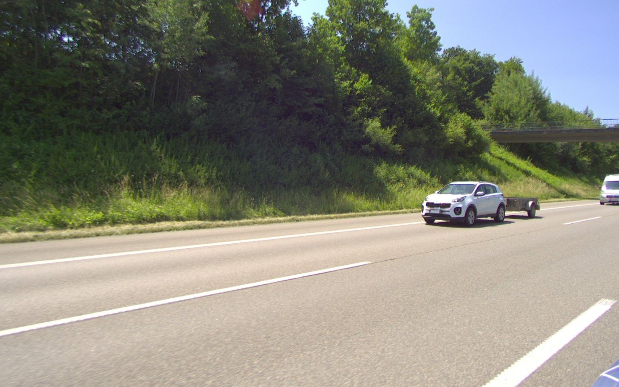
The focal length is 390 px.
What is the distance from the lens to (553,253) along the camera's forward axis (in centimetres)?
865

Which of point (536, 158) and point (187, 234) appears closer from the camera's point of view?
point (187, 234)

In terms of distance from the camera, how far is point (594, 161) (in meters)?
78.5

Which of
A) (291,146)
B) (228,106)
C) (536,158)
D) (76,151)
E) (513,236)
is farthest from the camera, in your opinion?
(536,158)

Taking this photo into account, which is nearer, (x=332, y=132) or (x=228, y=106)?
(x=228, y=106)

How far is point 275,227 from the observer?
13.5m

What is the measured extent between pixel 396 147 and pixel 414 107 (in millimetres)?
8203

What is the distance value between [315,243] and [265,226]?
14.0 ft

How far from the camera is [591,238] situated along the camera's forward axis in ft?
36.6

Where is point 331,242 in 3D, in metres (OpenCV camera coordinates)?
(0.55, 1.21, 10.01)

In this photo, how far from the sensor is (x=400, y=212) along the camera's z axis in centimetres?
2052

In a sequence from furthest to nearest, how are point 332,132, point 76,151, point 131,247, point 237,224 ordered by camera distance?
point 332,132 > point 76,151 > point 237,224 > point 131,247

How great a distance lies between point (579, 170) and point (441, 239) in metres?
76.4

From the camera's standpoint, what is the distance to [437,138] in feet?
123

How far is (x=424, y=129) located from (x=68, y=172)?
30.4 m

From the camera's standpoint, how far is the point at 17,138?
49.9 feet

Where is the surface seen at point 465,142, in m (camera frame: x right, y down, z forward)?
(17.04, -5.40, 42.71)

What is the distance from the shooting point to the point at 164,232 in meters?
12.0

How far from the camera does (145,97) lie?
20.6 m

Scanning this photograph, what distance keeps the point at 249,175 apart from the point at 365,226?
8.92 m

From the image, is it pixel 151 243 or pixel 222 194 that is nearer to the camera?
pixel 151 243

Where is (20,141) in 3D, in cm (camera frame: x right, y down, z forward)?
(-1157, -198, 1532)

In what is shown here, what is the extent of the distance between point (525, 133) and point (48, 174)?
52.9 metres
